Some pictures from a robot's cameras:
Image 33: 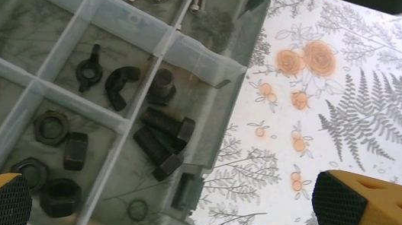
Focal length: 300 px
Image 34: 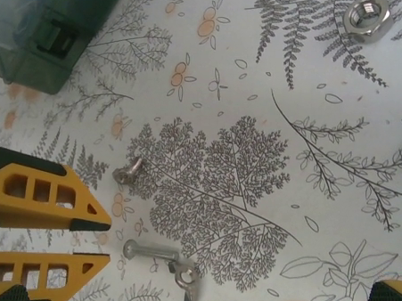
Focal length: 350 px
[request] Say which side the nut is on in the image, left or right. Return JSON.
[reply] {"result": "right"}
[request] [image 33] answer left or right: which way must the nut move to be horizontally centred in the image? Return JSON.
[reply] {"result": "right"}
